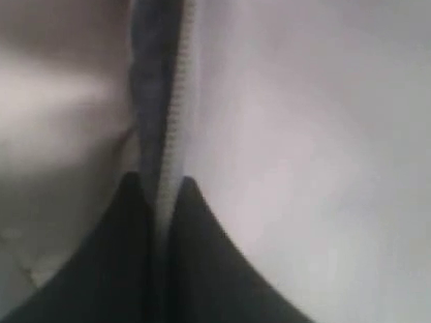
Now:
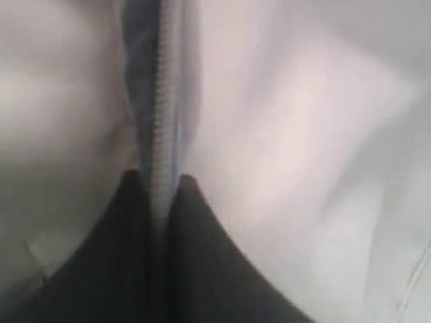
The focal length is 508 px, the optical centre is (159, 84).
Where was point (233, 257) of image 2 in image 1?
on the gripper
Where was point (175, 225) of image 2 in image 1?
on the gripper
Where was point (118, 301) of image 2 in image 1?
on the gripper
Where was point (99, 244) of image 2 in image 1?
on the gripper
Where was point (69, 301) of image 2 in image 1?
on the gripper
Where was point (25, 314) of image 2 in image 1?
on the gripper
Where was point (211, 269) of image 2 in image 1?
on the gripper
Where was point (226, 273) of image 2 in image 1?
on the gripper
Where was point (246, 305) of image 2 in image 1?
on the gripper
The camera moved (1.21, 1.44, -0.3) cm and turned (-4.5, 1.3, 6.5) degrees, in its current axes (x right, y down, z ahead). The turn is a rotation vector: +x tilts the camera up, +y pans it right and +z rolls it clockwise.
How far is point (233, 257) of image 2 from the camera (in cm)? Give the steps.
Match in image 1: it moves with the camera, so can't triangulate
Depth by eye ≈ 8.4 cm
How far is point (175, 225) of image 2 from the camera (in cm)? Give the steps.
Match in image 1: it moves with the camera, so can't triangulate
Depth by eye ≈ 9.5 cm
